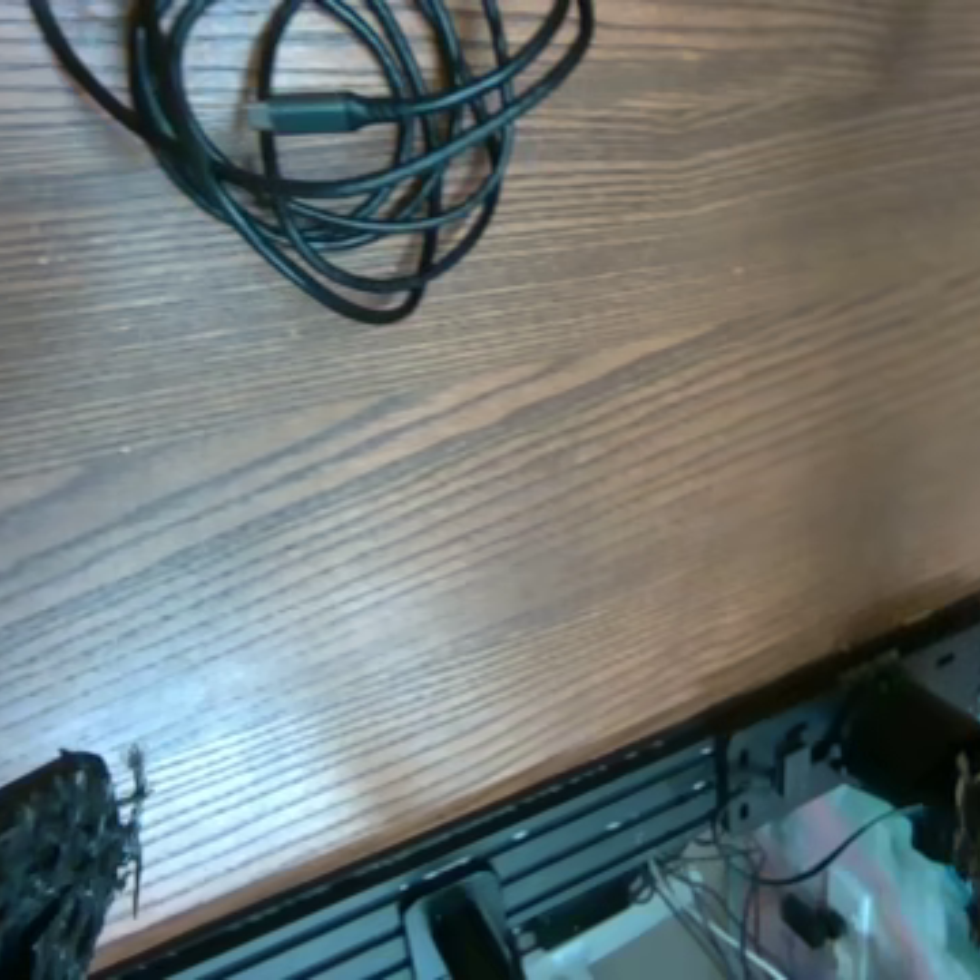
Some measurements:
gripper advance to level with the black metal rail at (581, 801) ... 9.7 in
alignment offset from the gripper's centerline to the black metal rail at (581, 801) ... 0.5 in right; 9.8 in down
